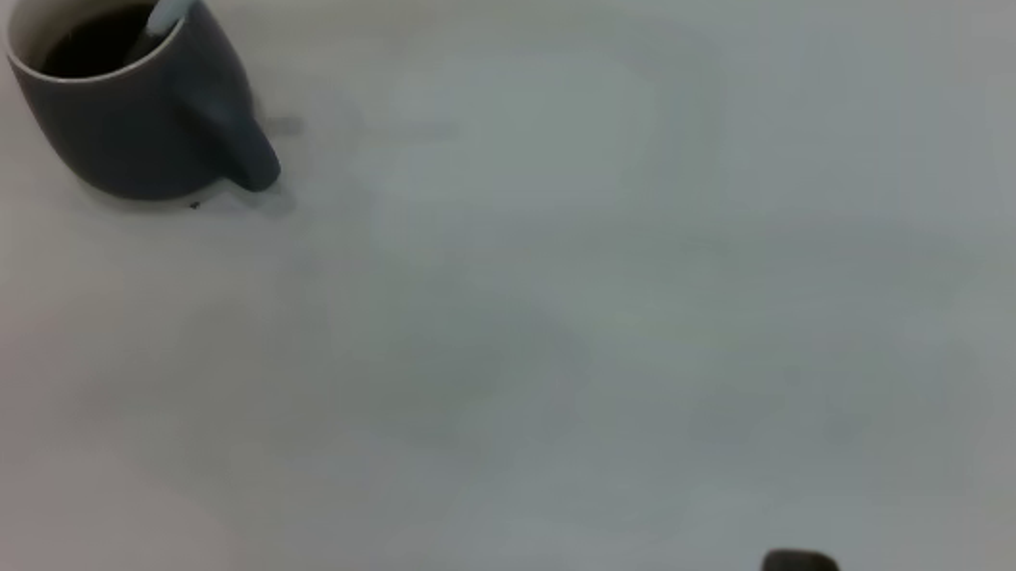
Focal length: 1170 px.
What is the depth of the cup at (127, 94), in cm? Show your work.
True size ≈ 9.4 cm
Opposite edges: (46, 135), (230, 43)
Size in the image = √((230 - 46)² + (135 - 43)²) = 206 px
Depth = focal length · true size / size in the image = 1170 · 9.4 / 206 = 53.4 cm
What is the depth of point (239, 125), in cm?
55.0
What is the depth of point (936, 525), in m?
0.49
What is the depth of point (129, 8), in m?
0.56
